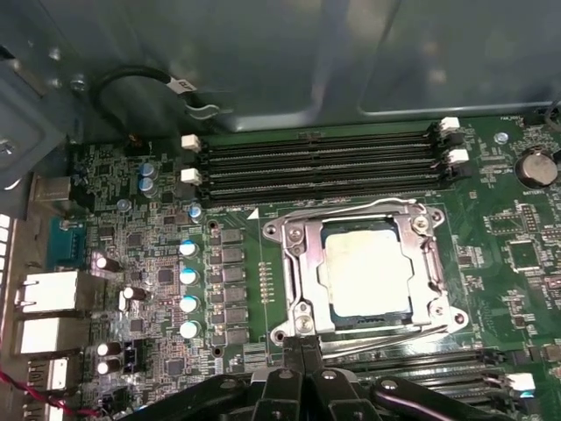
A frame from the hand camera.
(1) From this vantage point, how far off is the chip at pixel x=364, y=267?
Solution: 7.1 in
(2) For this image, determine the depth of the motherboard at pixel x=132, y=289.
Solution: 6.8 in
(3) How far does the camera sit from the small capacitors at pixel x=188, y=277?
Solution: 7.0 in
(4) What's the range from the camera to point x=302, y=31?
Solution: 5.7 in
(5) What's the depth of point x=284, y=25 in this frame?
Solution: 5.6 in
